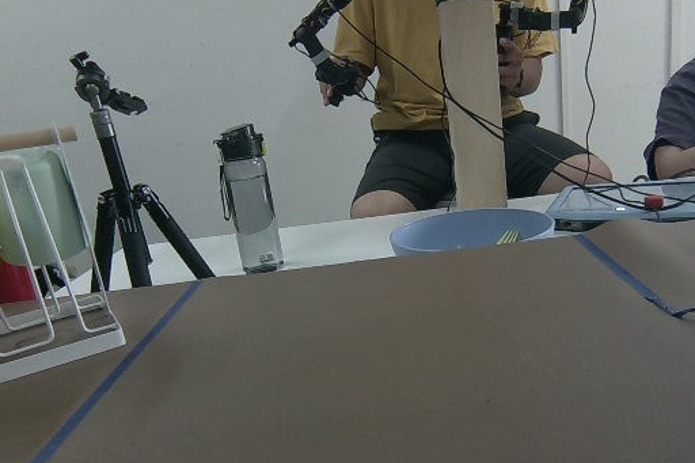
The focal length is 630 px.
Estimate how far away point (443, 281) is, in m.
0.573
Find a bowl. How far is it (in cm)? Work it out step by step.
Location: (468, 227)
Endpoints: (389, 237), (551, 220)
Apparent size = sqrt((551 - 389)**2 + (237 - 220)**2) = 163 px
Actual size ~ 19.8 cm
Depth = focal length * actual size / apparent size = 630 * 19.8 / 163 = 76.5 cm
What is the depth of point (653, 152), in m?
1.421
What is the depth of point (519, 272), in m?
0.572
